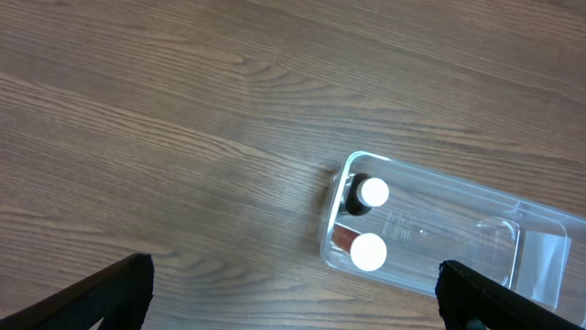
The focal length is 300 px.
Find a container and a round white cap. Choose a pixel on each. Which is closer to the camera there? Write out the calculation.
Container: at (444, 219), depth ≈ 43.4 cm
Round white cap: at (369, 247), depth ≈ 27.6 cm
Comparison: 27.6 < 43.4
Closer to the camera: round white cap
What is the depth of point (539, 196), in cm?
45.5
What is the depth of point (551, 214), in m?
0.45
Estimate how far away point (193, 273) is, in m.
0.39
